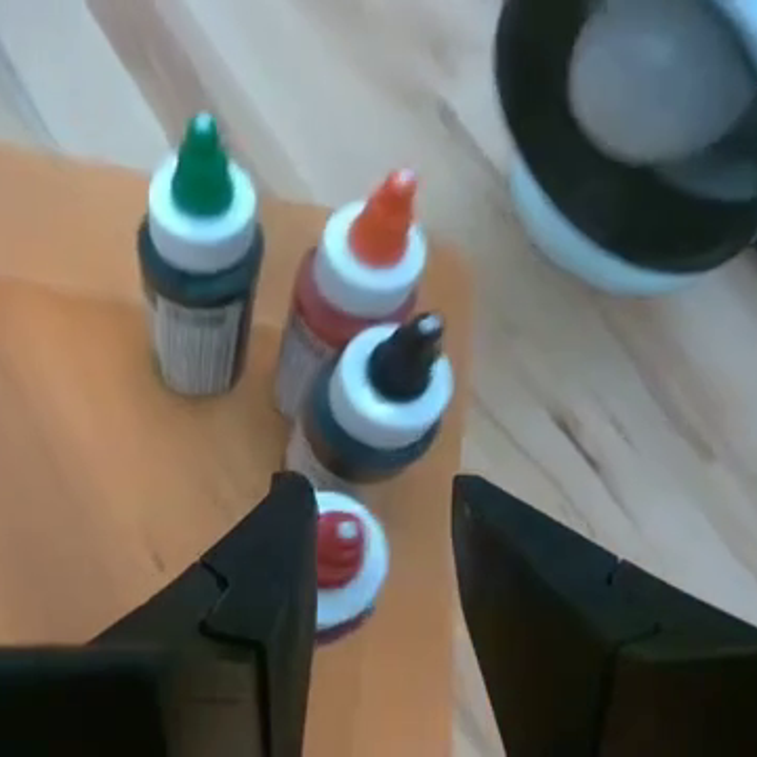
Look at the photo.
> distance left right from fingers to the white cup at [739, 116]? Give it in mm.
Right by 110 millimeters.
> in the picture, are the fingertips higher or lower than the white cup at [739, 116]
The fingertips are lower in the picture.
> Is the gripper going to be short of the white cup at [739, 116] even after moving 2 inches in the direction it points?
Yep.
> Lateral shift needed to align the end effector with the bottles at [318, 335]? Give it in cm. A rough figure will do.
Left by 1 centimeter.
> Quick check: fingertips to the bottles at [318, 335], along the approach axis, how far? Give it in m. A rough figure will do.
0.08 meters.
